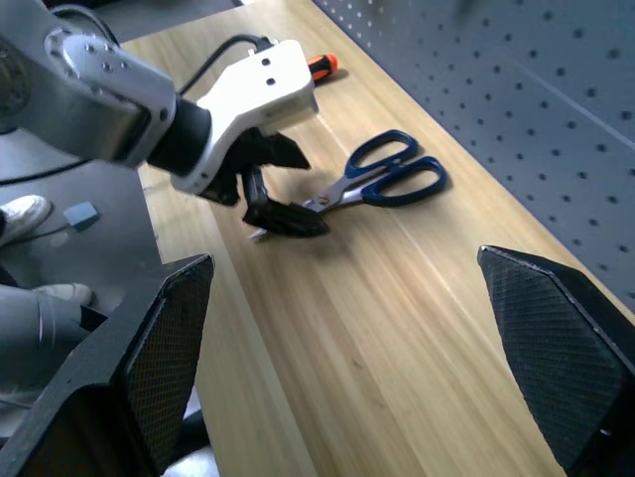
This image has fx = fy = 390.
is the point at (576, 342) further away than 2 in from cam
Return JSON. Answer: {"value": true}
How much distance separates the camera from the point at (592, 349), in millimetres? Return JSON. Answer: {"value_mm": 64}
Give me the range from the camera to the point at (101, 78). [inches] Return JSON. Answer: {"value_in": 8.2}
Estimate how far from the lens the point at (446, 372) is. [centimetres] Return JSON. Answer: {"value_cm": 25.8}
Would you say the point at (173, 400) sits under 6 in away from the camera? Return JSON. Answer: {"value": true}
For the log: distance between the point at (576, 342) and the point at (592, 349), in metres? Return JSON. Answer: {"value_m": 0.003}
